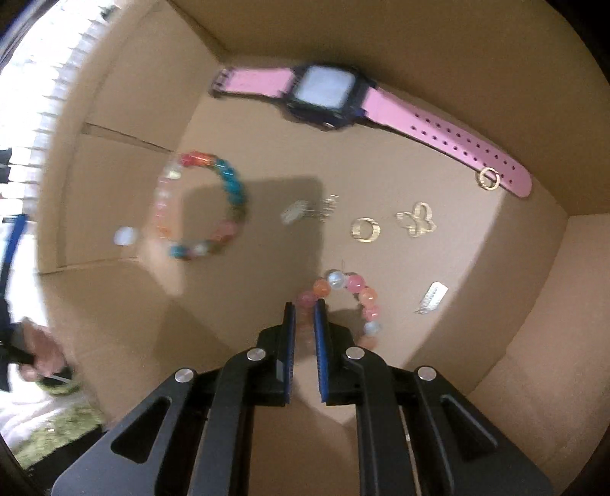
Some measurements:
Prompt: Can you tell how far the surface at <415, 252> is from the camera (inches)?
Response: 4

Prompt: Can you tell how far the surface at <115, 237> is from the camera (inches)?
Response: 6

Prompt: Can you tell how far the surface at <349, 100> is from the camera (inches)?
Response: 4

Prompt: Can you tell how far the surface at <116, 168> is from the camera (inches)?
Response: 5

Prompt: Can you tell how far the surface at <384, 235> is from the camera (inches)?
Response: 4

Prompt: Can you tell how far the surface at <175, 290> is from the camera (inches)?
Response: 6

